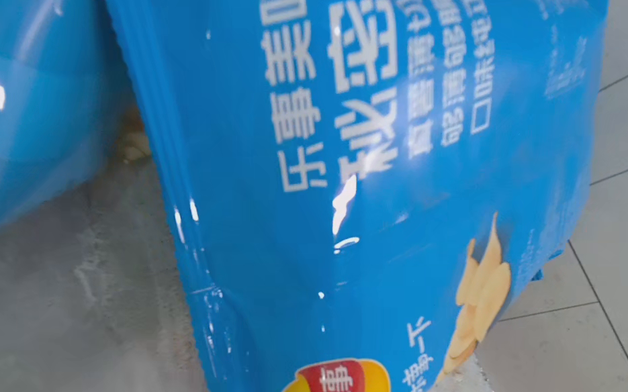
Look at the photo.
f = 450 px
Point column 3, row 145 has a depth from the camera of 94mm.
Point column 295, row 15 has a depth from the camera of 91mm.
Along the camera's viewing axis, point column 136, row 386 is 142mm out.
